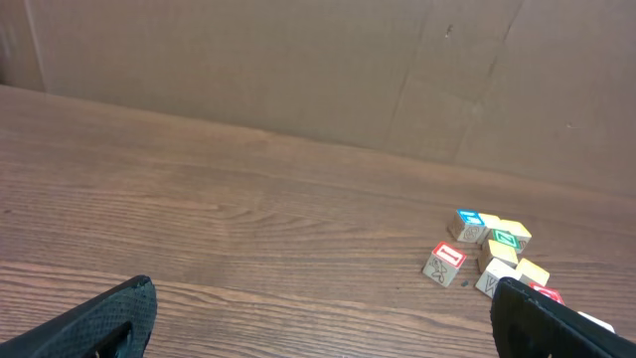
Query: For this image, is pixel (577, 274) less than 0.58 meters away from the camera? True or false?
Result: true
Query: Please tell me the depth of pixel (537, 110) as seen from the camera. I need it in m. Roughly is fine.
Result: 0.60 meters
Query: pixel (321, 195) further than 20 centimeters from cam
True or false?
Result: true
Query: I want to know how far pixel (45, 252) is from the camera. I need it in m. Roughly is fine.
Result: 0.28 meters
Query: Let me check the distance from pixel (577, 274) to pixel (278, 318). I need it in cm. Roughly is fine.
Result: 39 centimeters
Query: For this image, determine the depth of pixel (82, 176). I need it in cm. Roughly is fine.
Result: 39 centimeters
